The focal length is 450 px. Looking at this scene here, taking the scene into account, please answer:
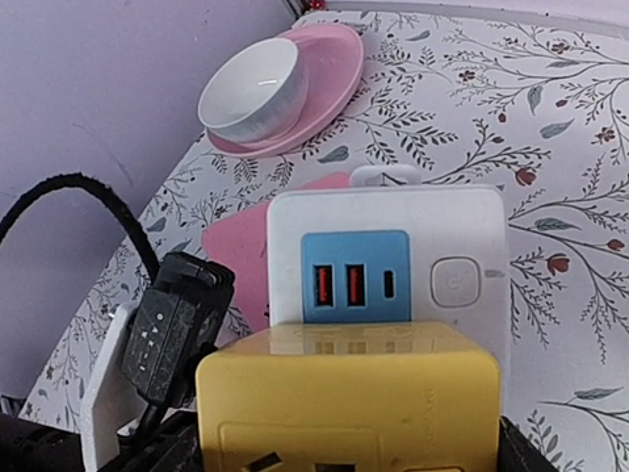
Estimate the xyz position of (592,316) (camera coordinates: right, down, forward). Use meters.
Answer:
(0.168, 0.051, 0.233)

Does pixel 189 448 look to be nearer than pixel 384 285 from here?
Yes

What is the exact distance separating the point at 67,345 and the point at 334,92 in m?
0.425

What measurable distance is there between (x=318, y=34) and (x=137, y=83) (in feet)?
0.779

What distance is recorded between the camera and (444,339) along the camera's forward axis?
9.3cm

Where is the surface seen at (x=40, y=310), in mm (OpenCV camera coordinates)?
(-373, 104, 527)

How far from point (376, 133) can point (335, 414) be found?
0.344 m

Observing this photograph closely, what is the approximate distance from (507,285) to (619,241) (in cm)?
16.9

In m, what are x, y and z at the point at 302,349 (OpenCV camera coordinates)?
(-0.002, 0.022, 0.086)

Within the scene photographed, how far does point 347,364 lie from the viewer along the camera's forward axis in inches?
3.04

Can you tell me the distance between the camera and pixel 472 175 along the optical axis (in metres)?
0.323

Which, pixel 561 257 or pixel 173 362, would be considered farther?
pixel 561 257

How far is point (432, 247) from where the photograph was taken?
0.140m

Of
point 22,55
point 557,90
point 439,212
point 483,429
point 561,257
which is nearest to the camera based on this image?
point 483,429

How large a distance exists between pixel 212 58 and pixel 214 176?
0.679 feet

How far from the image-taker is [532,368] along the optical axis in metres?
0.239

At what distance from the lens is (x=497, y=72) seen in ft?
1.173

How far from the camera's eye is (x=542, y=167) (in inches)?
11.60

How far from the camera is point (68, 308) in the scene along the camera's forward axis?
55.6 centimetres

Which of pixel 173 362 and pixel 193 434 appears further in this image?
pixel 173 362

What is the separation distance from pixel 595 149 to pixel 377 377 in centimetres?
29.4

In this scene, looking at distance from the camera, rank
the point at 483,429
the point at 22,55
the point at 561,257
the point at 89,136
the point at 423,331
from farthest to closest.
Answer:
the point at 89,136
the point at 22,55
the point at 561,257
the point at 423,331
the point at 483,429

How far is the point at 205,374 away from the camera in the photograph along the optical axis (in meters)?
0.080
